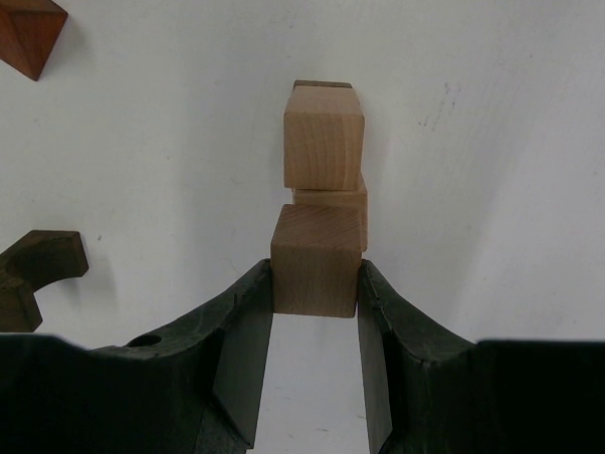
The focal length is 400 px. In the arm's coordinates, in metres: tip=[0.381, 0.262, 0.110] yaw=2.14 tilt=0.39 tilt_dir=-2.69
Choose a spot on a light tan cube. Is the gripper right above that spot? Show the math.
Light tan cube: at (356, 199)
Where the gripper would land: (315, 267)
Error right in the picture ~ 0.017 m
Error up in the picture ~ 0.018 m
Picture right, in the arm's axes = (cos(yaw), sin(yaw)) = (cos(2.14), sin(2.14)) = (-0.539, 0.842)
Picture up, in the arm's axes = (-sin(yaw), cos(yaw)) = (-0.842, -0.539)
Move = error right * picture right + error up * picture up = 0.017 * (-0.539, 0.842) + 0.018 * (-0.842, -0.539) = (-0.024, 0.005) m
Target = tip + move = (0.381, 0.262) + (-0.024, 0.005) = (0.357, 0.267) m
Length of the move = sqrt((-0.024)**2 + 0.005**2) = 0.025 m
Lined up (within 0.02 m)? 0.025 >= 0.02, so no
